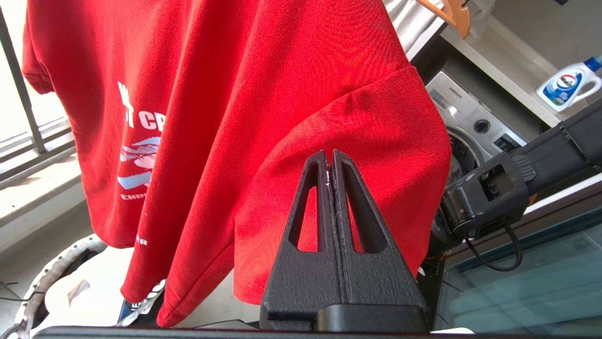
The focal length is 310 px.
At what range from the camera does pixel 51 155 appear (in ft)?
3.329

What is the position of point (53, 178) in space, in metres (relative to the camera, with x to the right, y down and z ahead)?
(-0.827, 0.018, 1.011)

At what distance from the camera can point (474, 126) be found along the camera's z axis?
1366 millimetres

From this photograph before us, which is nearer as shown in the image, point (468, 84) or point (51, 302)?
point (51, 302)

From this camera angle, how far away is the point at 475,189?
1.249ft

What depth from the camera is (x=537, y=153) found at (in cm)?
29.1

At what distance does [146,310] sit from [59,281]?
0.270 m

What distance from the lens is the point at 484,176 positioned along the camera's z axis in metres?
0.374

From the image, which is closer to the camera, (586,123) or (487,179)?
(586,123)

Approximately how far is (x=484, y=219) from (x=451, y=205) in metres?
0.049

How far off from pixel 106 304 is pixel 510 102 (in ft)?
5.709

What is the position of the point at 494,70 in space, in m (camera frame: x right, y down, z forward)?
(0.850, -0.452, 1.343)

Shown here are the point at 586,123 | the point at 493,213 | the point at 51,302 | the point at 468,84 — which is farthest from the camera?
the point at 468,84

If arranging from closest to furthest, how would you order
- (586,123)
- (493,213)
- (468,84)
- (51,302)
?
(586,123)
(493,213)
(51,302)
(468,84)

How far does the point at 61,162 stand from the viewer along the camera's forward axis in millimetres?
1040

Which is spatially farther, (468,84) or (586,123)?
(468,84)

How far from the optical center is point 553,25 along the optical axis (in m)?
1.527

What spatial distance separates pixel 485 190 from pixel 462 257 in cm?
165.5

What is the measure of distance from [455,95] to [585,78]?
21.14 inches

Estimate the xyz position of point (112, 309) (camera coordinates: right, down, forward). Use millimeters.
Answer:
(-502, 360, 804)

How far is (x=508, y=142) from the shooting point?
1324 millimetres

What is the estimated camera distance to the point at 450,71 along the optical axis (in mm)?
1312

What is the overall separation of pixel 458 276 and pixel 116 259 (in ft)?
5.886
